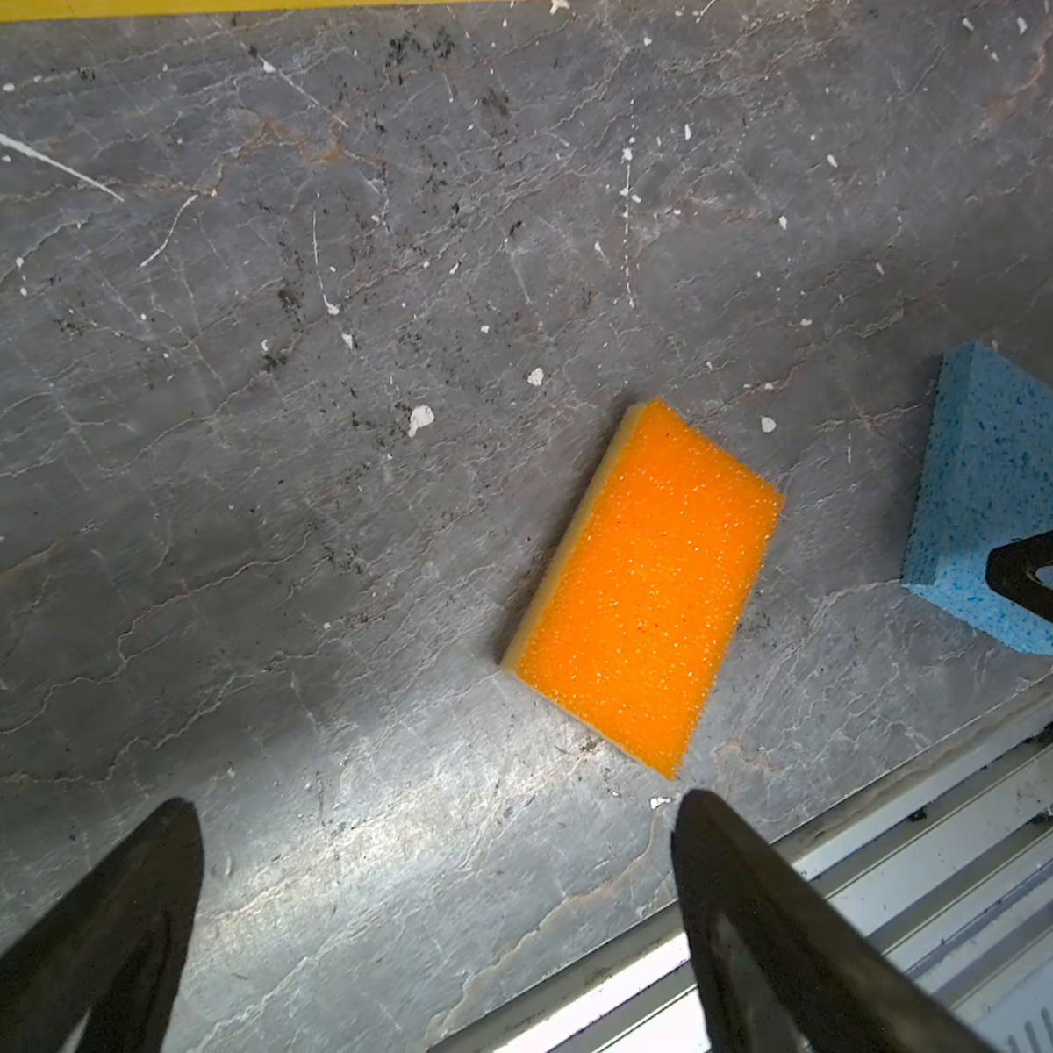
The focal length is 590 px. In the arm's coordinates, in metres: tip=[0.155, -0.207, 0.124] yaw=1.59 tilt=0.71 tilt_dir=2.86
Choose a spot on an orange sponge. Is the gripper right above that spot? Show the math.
Orange sponge: pixel (642, 589)
Going straight down, the gripper lands at: (354, 728)
Offset right in the image ≈ 0.101 m
Offset up in the image ≈ 0.044 m
Image right, in the arm's axes = (cos(yaw), sin(yaw)) = (cos(1.59), sin(1.59)) = (-0.019, 1.000)
Image up, in the arm's axes = (-sin(yaw), cos(yaw)) = (-1.000, -0.019)
Move = offset right × image right + offset up × image up = 0.101 × (-0.019, 1.000) + 0.044 × (-1.000, -0.019) = (-0.046, 0.100) m
Target = tip + move = (0.155, -0.207) + (-0.046, 0.100) = (0.109, -0.107) m
Distance to move = √((-0.046)² + 0.100²) = 0.110 m
Lined up (within 0.02 m)? 0.110 ≥ 0.02, so no
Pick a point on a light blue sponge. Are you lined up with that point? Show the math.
Light blue sponge: pixel (986, 491)
Going straight down, the gripper lands at: (354, 728)
Offset right in the image ≈ 0.287 m
Offset up in the image ≈ 0.088 m
Image right, in the arm's axes = (cos(yaw), sin(yaw)) = (cos(1.59), sin(1.59)) = (-0.019, 1.000)
Image up, in the arm's axes = (-sin(yaw), cos(yaw)) = (-1.000, -0.019)
Move = offset right × image right + offset up × image up = 0.287 × (-0.019, 1.000) + 0.088 × (-1.000, -0.019) = (-0.093, 0.285) m
Target = tip + move = (0.155, -0.207) + (-0.093, 0.285) = (0.062, 0.078) m
Distance to move = √((-0.093)² + 0.285²) = 0.300 m
Lined up (within 0.02 m)? 0.300 ≥ 0.02, so no
